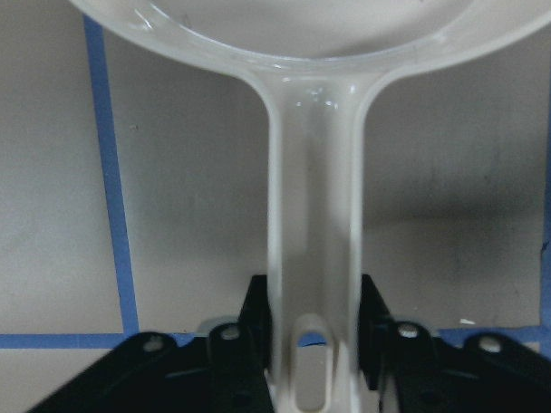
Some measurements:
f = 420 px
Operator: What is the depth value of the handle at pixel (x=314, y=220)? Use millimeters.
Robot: about 153 millimeters
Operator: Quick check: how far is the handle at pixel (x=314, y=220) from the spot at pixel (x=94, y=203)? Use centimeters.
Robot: about 14.6 centimeters
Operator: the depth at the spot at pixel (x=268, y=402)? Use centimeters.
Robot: about 8.1 centimeters
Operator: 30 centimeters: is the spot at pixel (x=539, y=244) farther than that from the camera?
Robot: no
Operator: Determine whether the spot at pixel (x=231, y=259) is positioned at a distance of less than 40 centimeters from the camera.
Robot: yes
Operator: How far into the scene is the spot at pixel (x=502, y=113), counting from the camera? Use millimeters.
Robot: about 218 millimeters
